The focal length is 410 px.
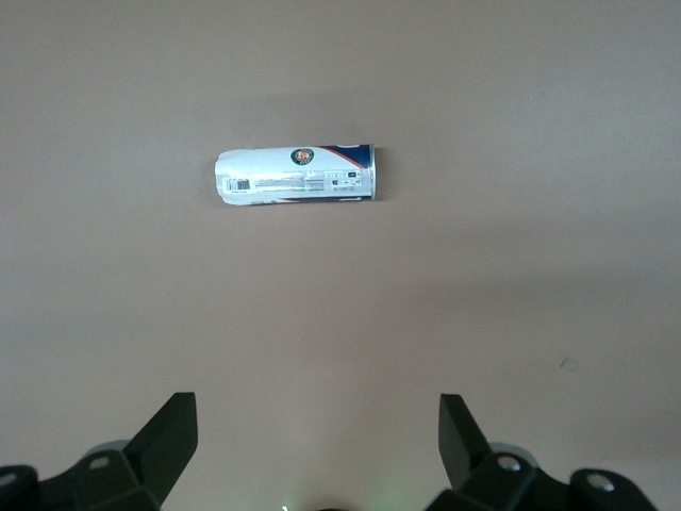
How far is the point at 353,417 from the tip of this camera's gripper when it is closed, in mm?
539

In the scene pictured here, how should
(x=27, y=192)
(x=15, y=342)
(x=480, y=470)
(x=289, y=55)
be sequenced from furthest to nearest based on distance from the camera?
1. (x=15, y=342)
2. (x=27, y=192)
3. (x=289, y=55)
4. (x=480, y=470)

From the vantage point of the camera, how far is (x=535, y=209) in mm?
599

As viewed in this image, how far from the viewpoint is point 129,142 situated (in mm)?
598

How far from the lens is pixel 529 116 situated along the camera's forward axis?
1.892ft

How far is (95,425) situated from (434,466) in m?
0.569

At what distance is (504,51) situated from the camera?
56.2 cm

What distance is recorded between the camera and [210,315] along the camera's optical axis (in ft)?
2.107

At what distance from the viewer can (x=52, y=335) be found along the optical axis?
0.655 m

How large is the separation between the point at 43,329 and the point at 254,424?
37.1 centimetres

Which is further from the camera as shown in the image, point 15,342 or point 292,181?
point 15,342

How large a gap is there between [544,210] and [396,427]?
408 mm

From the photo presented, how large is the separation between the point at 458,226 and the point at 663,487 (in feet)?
1.826

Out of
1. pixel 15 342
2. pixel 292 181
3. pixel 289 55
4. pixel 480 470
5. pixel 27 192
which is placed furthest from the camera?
pixel 15 342

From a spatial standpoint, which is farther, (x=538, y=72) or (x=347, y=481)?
(x=347, y=481)

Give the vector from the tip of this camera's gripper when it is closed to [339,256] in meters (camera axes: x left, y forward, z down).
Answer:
(-0.005, 0.456, -0.068)

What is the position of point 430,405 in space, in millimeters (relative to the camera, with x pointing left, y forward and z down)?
(-139, 659, 232)

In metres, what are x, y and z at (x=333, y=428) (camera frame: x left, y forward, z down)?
(0.017, 0.671, 0.275)

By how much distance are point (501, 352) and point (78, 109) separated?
28.70 inches

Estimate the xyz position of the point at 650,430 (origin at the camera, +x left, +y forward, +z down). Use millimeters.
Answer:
(-493, 657, 274)

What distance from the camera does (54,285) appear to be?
640 millimetres

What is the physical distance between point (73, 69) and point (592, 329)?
2.808ft

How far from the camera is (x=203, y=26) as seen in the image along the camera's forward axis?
56.7 cm

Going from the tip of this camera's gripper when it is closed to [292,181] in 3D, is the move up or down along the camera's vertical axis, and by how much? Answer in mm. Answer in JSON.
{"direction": "up", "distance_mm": 164}

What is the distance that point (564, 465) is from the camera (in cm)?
67.2

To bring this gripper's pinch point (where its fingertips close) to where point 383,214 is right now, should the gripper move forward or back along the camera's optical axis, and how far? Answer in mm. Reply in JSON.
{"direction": "forward", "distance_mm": 443}
